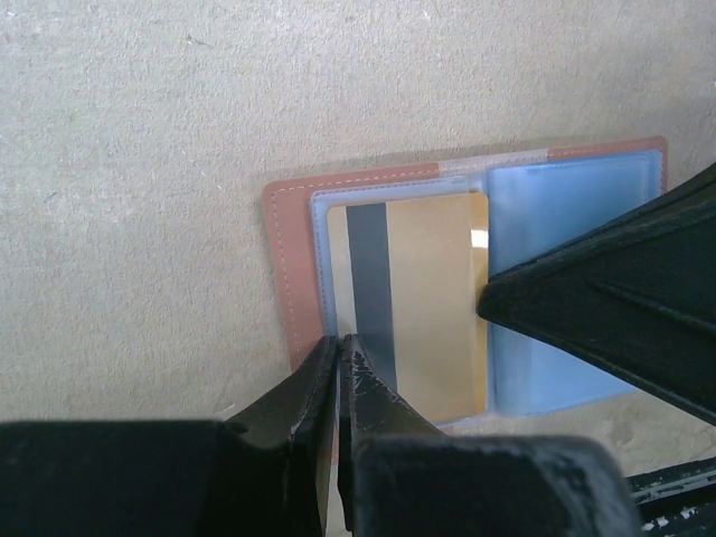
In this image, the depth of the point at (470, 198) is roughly 15.0 cm.
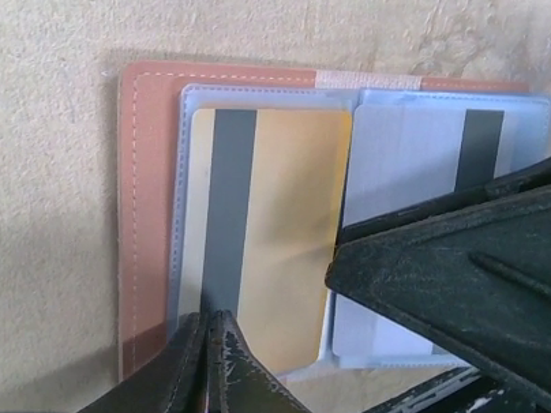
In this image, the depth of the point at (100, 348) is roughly 14.1 cm.
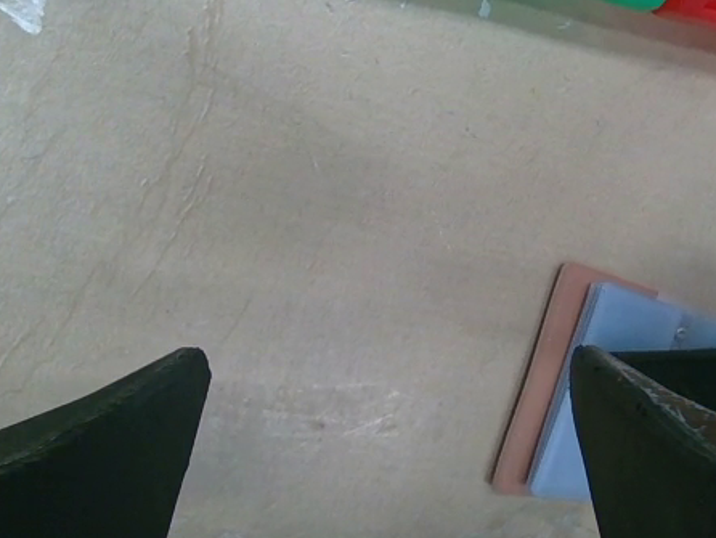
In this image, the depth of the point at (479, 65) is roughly 23.2 cm.
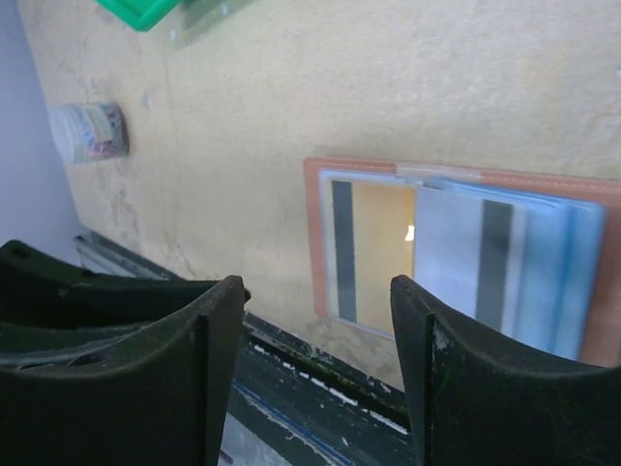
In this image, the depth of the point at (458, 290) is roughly 18.0 cm.
